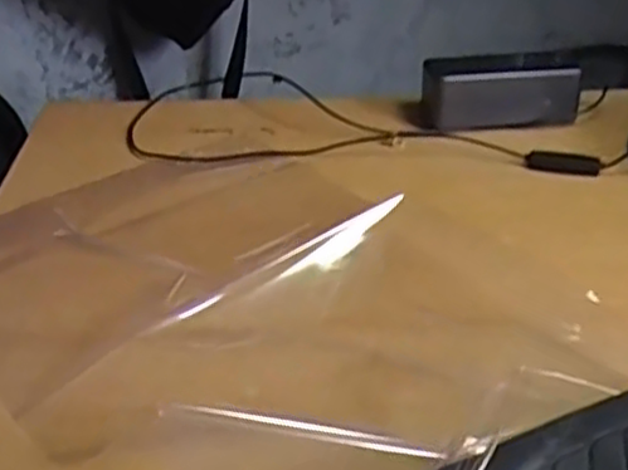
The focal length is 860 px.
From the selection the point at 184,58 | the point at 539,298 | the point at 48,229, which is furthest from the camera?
the point at 184,58

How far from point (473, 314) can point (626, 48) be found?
968 mm

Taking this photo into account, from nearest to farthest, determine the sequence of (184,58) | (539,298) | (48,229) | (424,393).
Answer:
(424,393) < (539,298) < (48,229) < (184,58)

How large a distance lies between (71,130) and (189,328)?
317 mm

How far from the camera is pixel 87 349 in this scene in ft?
1.674

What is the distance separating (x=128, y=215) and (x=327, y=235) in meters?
0.163

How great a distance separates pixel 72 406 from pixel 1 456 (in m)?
0.044

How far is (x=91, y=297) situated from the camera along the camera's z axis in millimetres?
556

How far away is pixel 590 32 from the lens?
4.349ft

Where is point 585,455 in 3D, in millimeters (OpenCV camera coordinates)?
(126, 102, 400)

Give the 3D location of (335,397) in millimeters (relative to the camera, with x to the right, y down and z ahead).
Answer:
(12, 89, 470)

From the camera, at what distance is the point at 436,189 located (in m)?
0.643

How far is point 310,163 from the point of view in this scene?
0.692m

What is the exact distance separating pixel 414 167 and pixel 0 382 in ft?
1.117

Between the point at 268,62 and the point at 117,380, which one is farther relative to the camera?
the point at 268,62

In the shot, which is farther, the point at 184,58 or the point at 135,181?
the point at 184,58

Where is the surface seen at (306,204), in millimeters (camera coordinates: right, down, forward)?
(-6, -23, 639)

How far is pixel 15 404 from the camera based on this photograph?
47.7 centimetres

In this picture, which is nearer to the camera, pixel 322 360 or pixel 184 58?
pixel 322 360

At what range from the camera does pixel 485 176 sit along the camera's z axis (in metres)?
0.668

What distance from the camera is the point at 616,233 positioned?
609 millimetres

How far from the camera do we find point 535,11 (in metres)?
1.310
